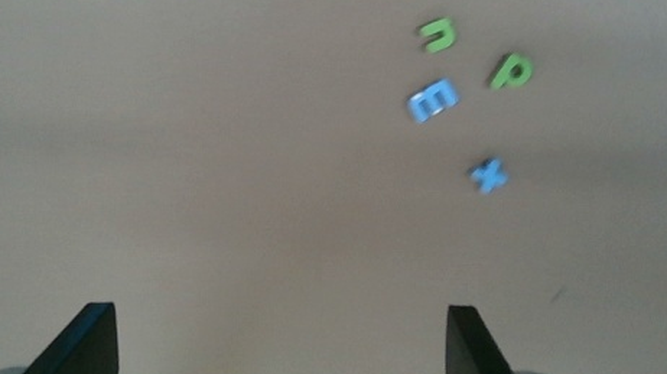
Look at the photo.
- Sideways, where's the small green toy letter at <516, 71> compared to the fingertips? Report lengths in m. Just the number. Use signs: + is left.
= -0.177
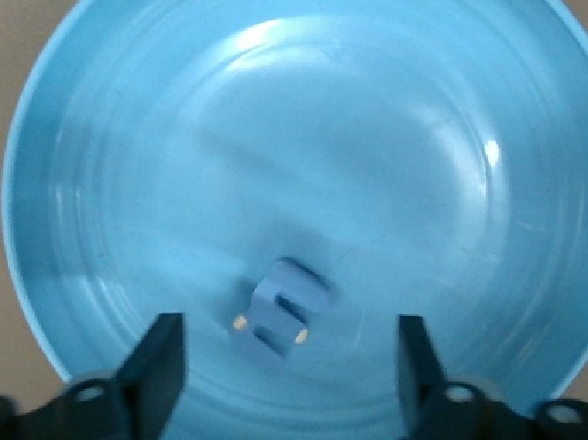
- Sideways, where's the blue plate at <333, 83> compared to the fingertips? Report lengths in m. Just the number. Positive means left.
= -0.014
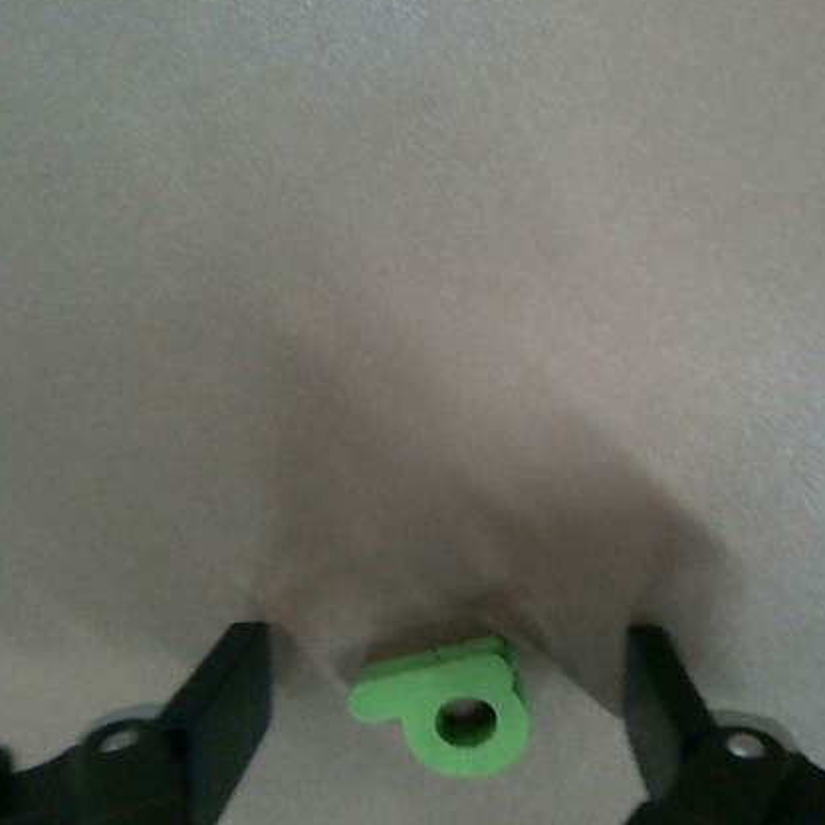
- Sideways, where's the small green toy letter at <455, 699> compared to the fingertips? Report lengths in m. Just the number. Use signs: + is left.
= -0.003
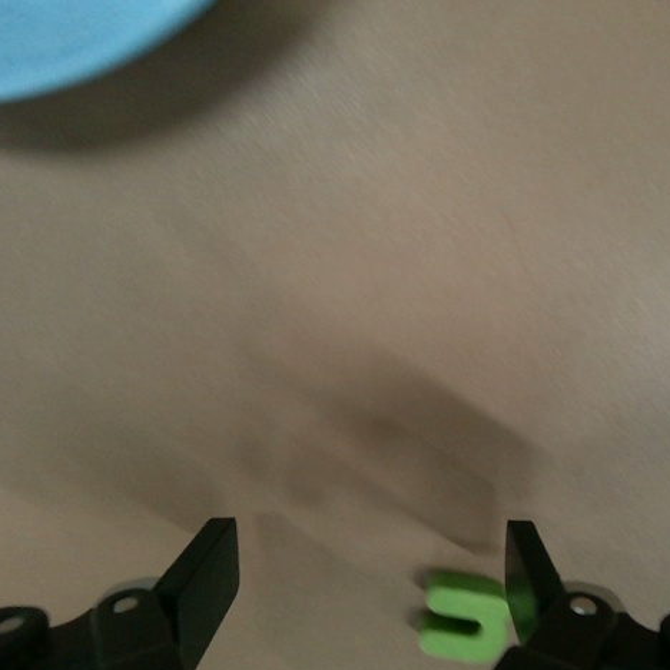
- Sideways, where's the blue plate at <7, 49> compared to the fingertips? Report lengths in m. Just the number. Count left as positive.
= +0.082
